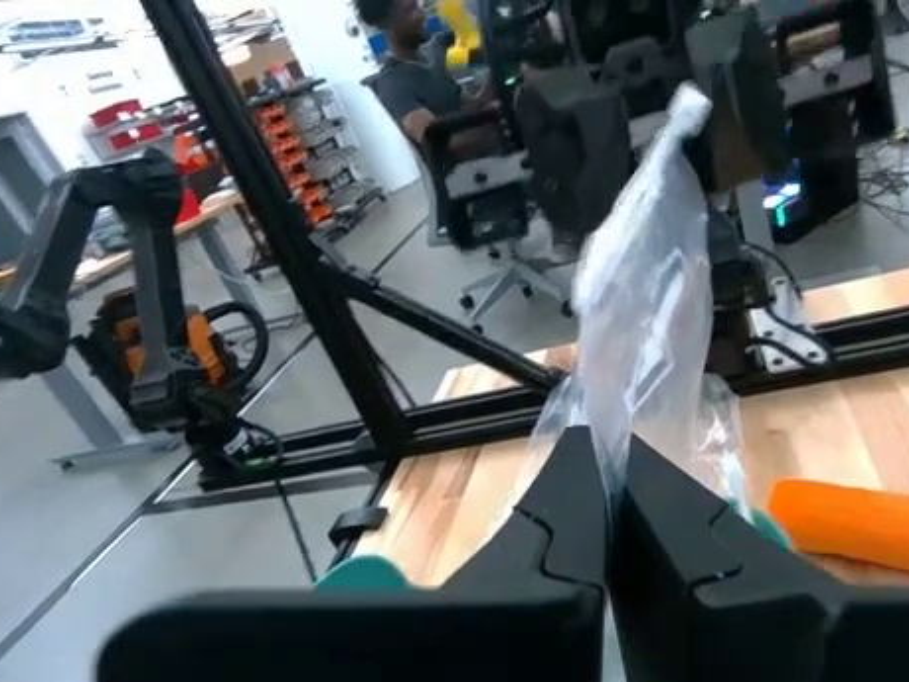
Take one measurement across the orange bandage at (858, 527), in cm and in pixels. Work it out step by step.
Real size ≈ 4.7 cm
Edge pixels: (851, 562), (866, 489)
Apparent size = √((866 - 851)² + (562 - 489)²) = 75 px
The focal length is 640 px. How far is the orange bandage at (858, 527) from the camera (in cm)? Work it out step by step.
Depth = focal length · real size / apparent size = 640 · 4.7 / 75 = 40.1 cm
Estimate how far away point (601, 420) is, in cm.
9.7
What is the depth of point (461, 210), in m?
0.271
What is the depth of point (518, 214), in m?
0.272
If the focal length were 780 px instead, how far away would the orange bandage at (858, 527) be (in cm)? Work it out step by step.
Depth = focal length · real size / apparent size = 780 · 4.7 / 75 = 48.9 cm
